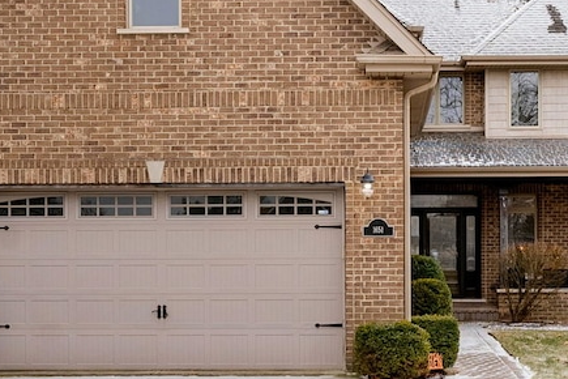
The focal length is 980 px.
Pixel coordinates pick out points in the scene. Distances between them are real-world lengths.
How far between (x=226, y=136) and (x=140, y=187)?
51.2 inches

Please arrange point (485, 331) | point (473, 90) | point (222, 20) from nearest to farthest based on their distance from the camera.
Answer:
1. point (222, 20)
2. point (485, 331)
3. point (473, 90)

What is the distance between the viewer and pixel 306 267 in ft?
40.7

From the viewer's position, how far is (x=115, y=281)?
1260cm

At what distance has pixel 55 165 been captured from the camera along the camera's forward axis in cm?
1244

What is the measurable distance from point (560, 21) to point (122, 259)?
1292cm

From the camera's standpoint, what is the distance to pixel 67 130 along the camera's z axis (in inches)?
488

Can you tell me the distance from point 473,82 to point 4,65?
38.3 feet

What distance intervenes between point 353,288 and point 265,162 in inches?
74.3

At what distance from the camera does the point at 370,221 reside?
12089mm

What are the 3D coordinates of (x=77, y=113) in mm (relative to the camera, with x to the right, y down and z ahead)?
(-2575, -963, 12392)

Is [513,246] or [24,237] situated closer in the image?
[24,237]

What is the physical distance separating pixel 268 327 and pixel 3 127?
13.6ft

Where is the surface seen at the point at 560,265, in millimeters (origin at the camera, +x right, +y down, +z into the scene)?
(5588, 1540, 19626)

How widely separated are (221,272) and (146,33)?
3.14 meters

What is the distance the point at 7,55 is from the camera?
40.8 feet

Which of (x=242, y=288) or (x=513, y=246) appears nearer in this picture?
(x=242, y=288)

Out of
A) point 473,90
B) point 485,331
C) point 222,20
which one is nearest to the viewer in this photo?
point 222,20

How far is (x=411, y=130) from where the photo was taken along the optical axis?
59.8 feet

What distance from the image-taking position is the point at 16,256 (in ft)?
41.7

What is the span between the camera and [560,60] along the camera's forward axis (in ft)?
66.4

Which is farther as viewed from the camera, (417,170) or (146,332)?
(417,170)

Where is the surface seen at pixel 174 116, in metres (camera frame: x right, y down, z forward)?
(-1.37, -0.91, 12.30)
